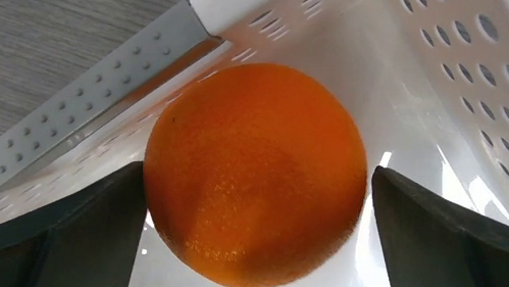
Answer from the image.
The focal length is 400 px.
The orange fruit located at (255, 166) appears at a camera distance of 11.3cm.
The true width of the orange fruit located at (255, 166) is 7.0cm.
